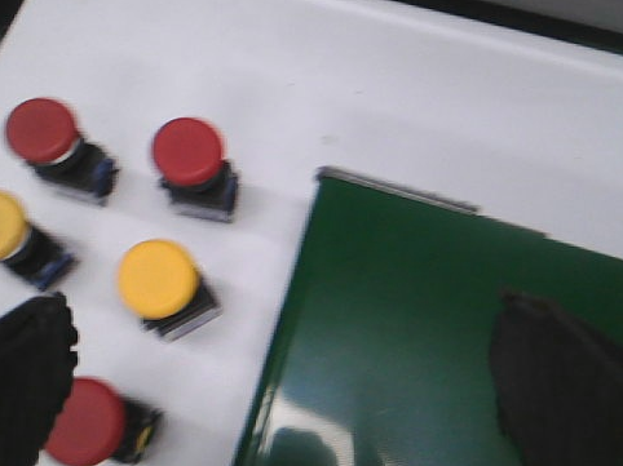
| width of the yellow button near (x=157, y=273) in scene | 4 cm. |
